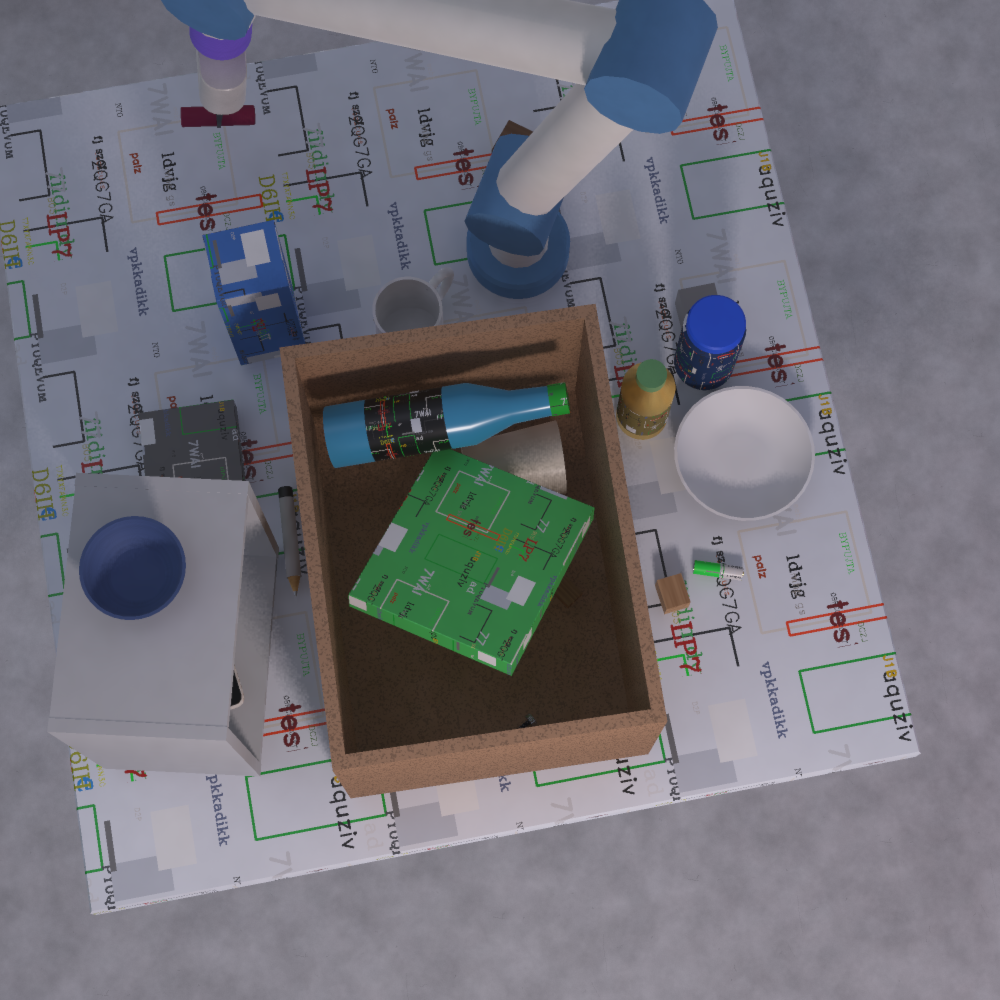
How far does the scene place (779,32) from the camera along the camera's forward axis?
290.5cm

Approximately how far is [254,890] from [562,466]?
93.7 centimetres

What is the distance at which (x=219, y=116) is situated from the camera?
1.974 meters

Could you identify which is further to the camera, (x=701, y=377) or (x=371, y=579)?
(x=701, y=377)

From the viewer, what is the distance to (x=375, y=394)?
1934 millimetres

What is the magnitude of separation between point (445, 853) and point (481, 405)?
0.961m

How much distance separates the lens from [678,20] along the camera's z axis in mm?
1533

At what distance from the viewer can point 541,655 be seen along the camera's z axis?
194.5 centimetres

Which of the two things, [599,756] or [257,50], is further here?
[257,50]

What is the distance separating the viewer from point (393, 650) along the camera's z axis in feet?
6.385

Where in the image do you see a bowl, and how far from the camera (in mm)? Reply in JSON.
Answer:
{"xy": [132, 568], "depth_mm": 1707}

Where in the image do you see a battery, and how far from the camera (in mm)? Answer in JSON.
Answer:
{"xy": [718, 570], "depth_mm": 1958}

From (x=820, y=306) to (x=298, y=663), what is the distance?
116.6cm

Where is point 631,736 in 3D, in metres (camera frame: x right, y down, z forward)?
(0.121, 0.218, 1.774)

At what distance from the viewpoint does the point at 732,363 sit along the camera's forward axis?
1.961 meters

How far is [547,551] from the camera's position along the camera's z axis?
1.796 metres

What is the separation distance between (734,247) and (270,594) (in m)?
0.619

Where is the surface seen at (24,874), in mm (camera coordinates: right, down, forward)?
(-637, 502, 2575)

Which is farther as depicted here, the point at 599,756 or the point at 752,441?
the point at 752,441
